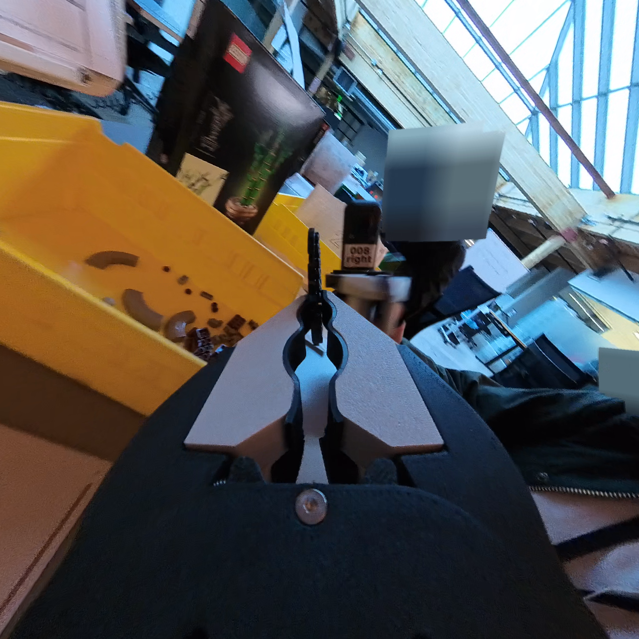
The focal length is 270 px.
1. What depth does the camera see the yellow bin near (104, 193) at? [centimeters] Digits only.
31.0
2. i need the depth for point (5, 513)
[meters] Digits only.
0.145
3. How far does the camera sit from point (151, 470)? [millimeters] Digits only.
60
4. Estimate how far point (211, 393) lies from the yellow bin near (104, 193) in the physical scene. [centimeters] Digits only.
35.9
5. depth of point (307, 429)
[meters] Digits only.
0.322
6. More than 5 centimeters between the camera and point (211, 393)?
Yes.
